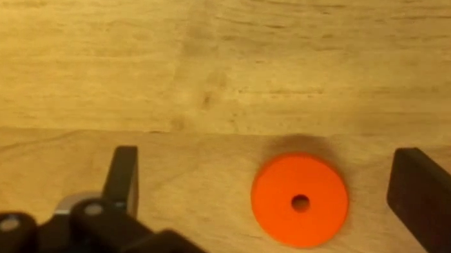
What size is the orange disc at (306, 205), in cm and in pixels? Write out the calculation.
True size ≈ 3.7 cm
Edge pixels: (259, 170), (338, 229)
Apparent size = sqrt((338 - 259)^2 + (229 - 170)^2) = 99 px
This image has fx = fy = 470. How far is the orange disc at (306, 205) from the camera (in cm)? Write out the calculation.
Distance from the camera = focal length * true size / apparent size = 470 * 3.7 / 99 = 17.6 cm
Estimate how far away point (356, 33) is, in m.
0.182
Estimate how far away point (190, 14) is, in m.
0.193
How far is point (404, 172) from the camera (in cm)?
15.1
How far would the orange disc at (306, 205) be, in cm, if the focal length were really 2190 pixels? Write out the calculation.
Distance from the camera = focal length * true size / apparent size = 2190 * 3.7 / 99 = 81.8 cm
